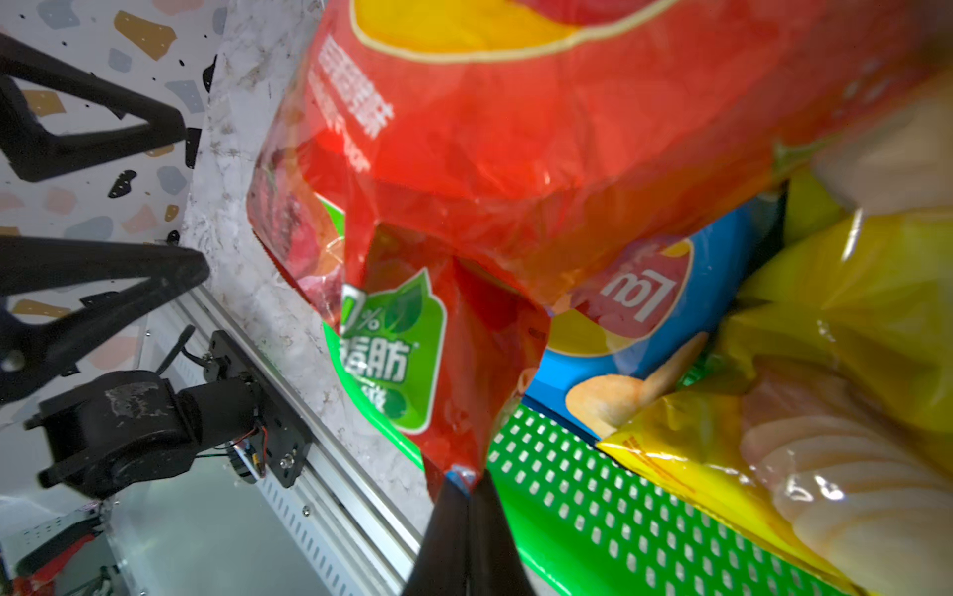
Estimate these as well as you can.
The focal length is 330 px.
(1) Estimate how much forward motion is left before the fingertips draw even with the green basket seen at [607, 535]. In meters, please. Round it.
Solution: 0.02 meters.
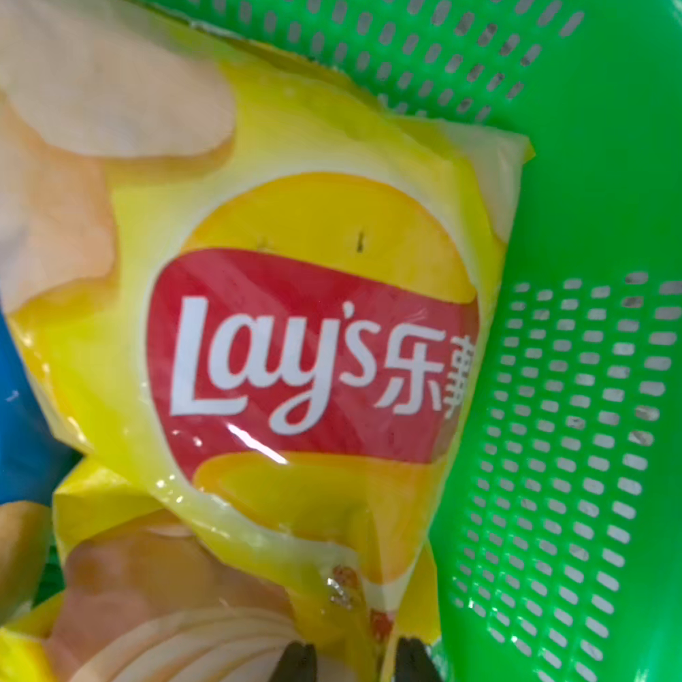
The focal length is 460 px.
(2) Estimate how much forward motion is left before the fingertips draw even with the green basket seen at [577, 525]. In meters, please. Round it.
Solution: 0.06 meters.
